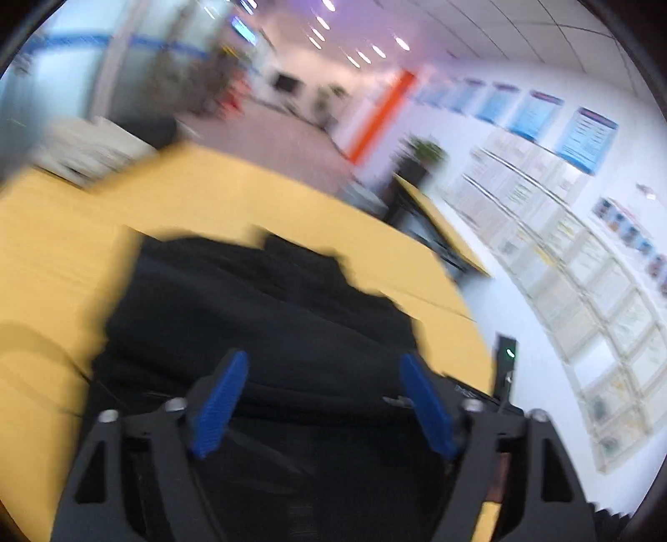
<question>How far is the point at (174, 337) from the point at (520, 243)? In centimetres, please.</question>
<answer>Around 180.3cm.</answer>
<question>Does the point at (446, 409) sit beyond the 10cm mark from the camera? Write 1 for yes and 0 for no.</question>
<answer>0</answer>
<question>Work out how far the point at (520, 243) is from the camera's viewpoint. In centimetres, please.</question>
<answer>Approximately 127.8cm.</answer>
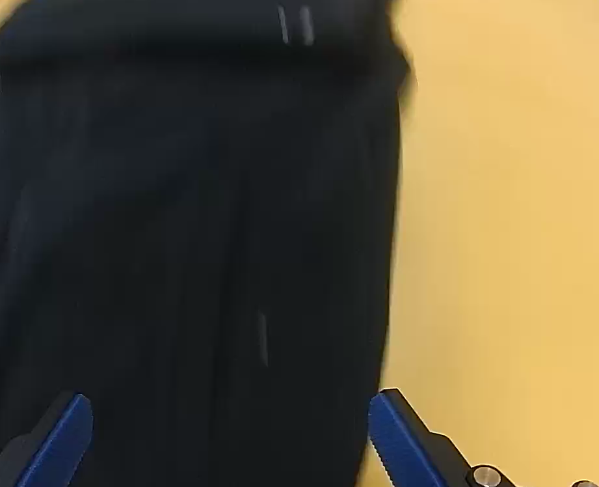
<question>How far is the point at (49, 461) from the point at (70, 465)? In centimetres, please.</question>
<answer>Around 1.1cm.</answer>
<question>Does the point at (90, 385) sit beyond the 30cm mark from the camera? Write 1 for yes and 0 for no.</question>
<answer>0</answer>
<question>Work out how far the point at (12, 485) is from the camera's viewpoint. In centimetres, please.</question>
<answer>Approximately 5.3cm.</answer>
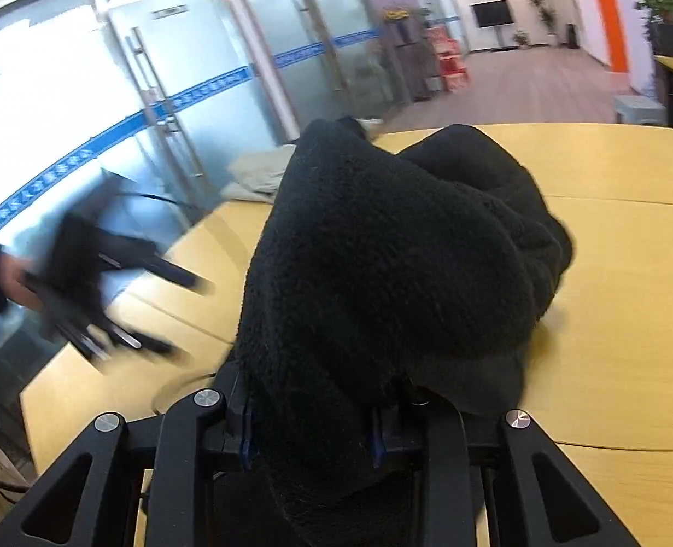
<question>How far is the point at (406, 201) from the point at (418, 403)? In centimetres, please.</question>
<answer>Around 4.8cm.</answer>
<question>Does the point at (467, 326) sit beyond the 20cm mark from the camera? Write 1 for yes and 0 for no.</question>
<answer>0</answer>
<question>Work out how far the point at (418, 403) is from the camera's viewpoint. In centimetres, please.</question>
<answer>Approximately 7.6cm.</answer>
